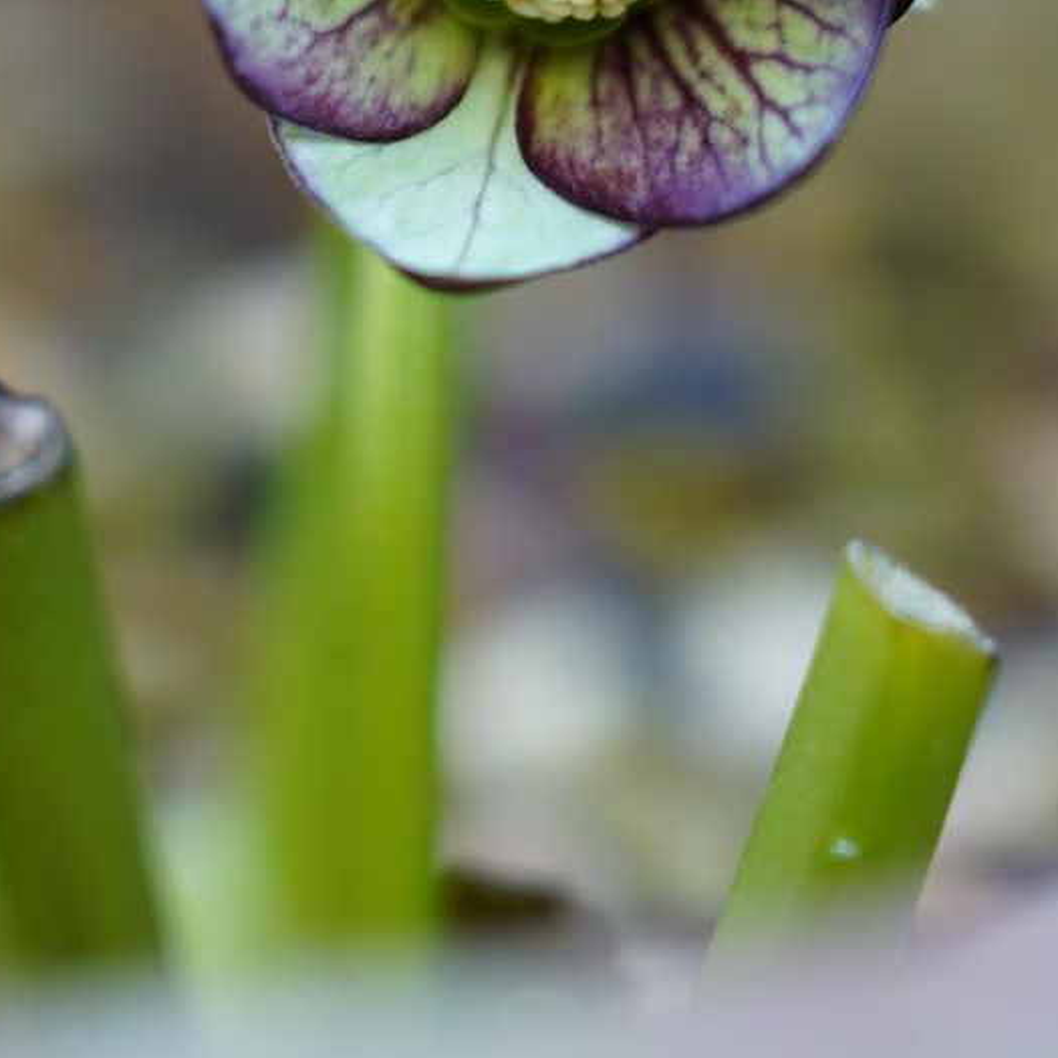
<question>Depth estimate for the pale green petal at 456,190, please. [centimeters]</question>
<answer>Approximately 23 cm.</answer>
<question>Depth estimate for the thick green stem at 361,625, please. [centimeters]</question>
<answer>Approximately 27 cm.</answer>
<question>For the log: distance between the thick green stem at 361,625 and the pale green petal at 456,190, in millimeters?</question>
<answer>Approximately 50 mm.</answer>
